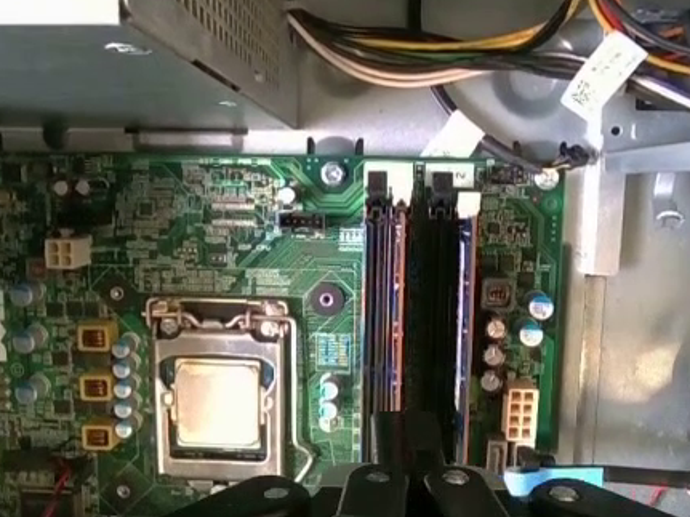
What's the depth to the spot at pixel [593, 288]?
a: 80 millimetres
b: 231 millimetres
c: 136 millimetres
b
depth of the square silver processor socket seen at [223, 404]
a: 135 millimetres
b: 223 millimetres
b
Distance of the spot at pixel [677, 84] from the lens?
a: 193 millimetres
b: 373 millimetres
a
Can you tell how far the spot at pixel [58, 354] is from the camera?
a: 230 millimetres
b: 126 millimetres
a
Between the spot at pixel [31, 484] and the spot at pixel [671, 55], which is nearer the lens?
a: the spot at pixel [31, 484]
b: the spot at pixel [671, 55]
b
